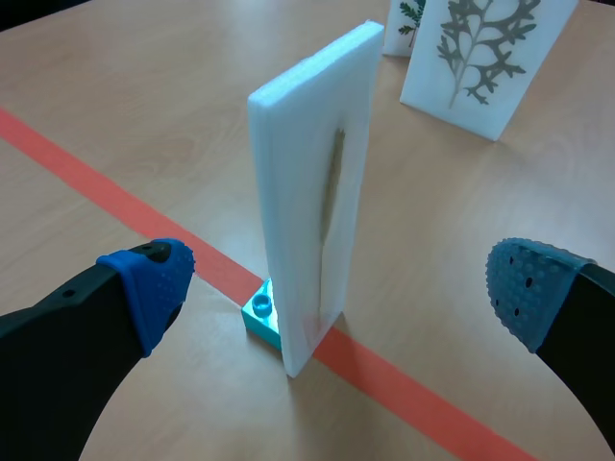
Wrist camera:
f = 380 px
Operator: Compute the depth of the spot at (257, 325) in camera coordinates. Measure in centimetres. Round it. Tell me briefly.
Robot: Seen from the camera, the spot at (257, 325) lies at a depth of 19cm.
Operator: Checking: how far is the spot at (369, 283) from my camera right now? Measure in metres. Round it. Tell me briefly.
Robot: The z-distance from the camera to the spot at (369, 283) is 0.22m.
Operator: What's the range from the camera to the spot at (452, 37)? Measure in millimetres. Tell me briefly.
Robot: The distance between the lens and the spot at (452, 37) is 275mm.
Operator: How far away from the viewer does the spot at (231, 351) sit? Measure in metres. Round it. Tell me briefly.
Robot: The camera sees the spot at (231, 351) at a depth of 0.19m.
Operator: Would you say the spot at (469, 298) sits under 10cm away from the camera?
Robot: No
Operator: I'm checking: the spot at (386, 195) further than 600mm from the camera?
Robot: No
